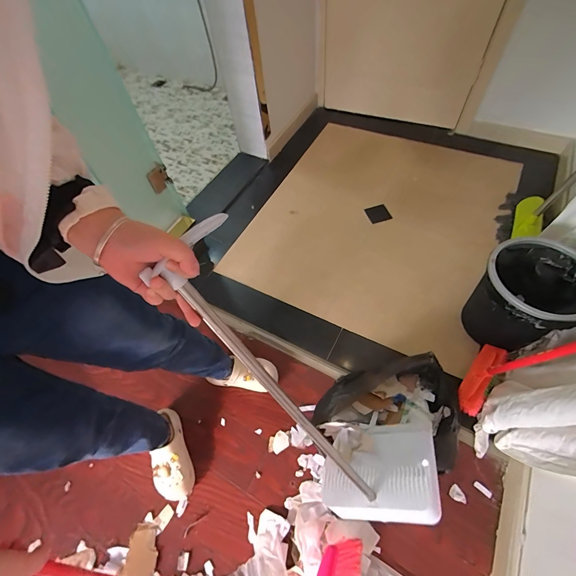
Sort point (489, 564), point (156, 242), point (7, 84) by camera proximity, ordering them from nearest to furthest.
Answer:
point (7, 84), point (156, 242), point (489, 564)

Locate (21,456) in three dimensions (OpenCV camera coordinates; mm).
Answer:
(-409, 260, 469)

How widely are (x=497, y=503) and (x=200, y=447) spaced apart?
0.822 meters

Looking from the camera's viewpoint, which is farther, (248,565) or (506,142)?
(506,142)

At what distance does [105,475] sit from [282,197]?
1.315 meters

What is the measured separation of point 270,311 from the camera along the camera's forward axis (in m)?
1.226

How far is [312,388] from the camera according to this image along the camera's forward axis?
1011 millimetres

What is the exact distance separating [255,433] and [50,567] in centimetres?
63.3

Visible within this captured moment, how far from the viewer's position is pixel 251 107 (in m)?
1.451

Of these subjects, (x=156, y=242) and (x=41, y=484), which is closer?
(x=156, y=242)

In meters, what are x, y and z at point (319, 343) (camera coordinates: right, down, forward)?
(0.120, 0.211, 1.158)

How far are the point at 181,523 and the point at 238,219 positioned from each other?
1293 mm

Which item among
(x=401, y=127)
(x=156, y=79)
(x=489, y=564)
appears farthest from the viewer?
(x=156, y=79)

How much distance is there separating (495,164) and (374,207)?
0.605 metres

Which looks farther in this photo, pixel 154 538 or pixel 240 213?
pixel 240 213

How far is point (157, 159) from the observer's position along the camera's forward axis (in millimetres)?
1102

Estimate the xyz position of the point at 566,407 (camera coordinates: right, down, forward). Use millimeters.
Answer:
(518, 222, 568)

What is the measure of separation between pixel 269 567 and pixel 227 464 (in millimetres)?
265

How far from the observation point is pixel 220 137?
1.864m

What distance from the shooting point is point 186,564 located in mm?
785

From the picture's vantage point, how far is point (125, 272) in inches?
13.29

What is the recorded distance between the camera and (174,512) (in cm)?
85.6

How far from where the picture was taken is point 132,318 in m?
0.556
